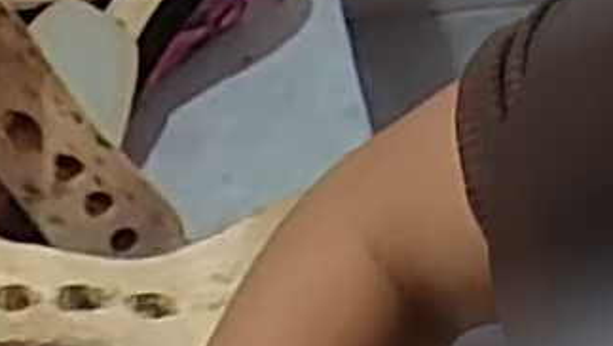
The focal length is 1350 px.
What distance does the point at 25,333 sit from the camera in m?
0.572

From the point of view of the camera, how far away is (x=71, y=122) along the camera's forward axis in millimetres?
649

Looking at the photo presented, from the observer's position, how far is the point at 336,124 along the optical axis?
2.496 feet

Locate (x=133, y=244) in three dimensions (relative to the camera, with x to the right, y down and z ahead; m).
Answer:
(-0.090, 0.037, 0.696)

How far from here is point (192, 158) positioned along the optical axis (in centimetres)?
76.3

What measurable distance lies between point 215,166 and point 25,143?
135 mm

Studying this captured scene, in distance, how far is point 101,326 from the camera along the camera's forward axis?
1.901 ft

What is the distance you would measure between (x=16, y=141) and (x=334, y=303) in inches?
11.69

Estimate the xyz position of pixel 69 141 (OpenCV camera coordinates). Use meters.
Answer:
(-0.116, -0.015, 0.653)

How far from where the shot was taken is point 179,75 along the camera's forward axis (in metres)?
0.805

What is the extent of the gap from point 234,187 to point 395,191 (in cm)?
35.4

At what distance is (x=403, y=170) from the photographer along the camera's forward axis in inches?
16.09

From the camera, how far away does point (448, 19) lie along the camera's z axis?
1.855 meters

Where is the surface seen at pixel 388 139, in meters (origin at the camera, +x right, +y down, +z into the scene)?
(0.025, -0.010, 0.428)

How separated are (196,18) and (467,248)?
0.424 meters

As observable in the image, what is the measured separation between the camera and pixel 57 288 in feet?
1.939
